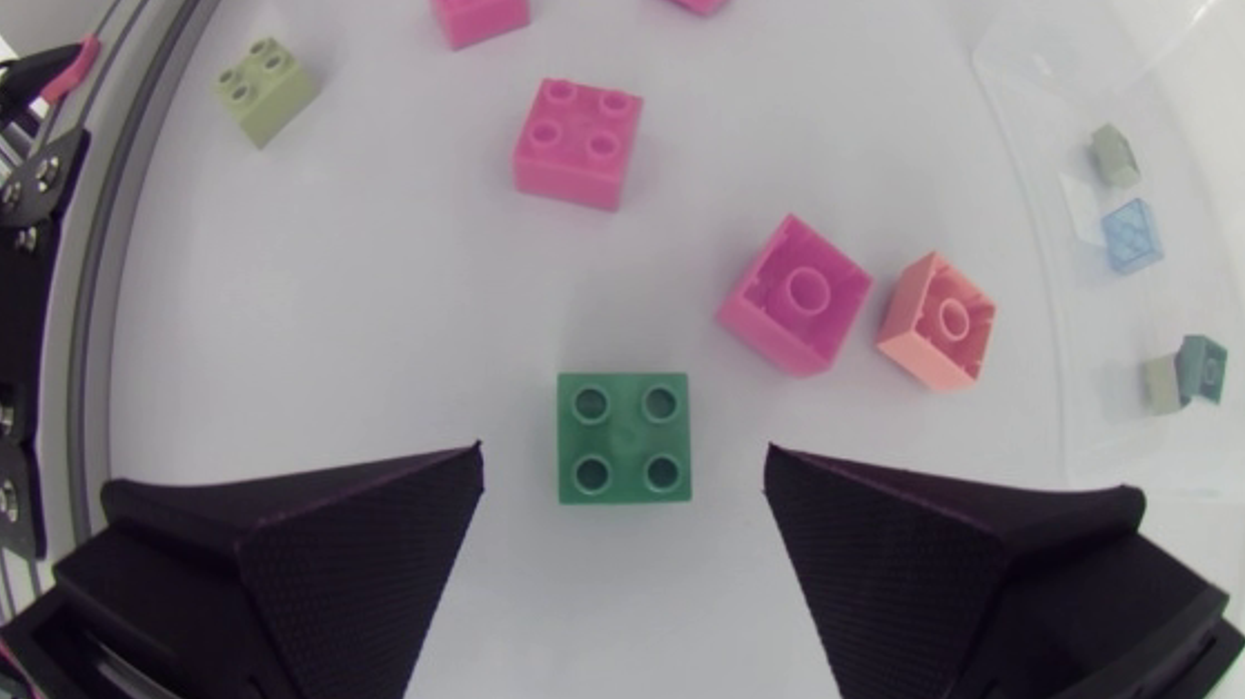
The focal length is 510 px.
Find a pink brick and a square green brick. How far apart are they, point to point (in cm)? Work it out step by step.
Pink brick: at (791, 306), depth ≈ 12.7 cm
Square green brick: at (622, 410), depth ≈ 11.8 cm
Gap across the image ≈ 5.0 cm
Depth gap = 12.7 − 11.8 = 0.9 cm
Straight-line distance = √(gap across the image² + depth gap²) = √(5.0² + 0.9²) = 5.1 cm
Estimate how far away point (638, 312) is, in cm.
14.4
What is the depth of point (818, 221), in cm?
15.9
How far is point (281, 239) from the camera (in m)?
0.136
